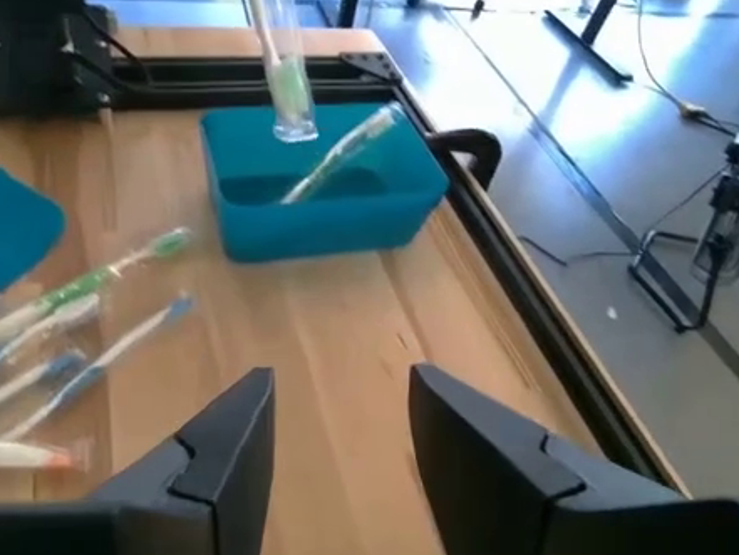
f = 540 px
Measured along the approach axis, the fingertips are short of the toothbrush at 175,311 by 0.26 m.
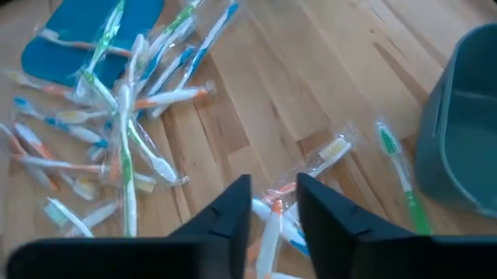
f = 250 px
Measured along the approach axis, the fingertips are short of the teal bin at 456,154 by 0.12 m.
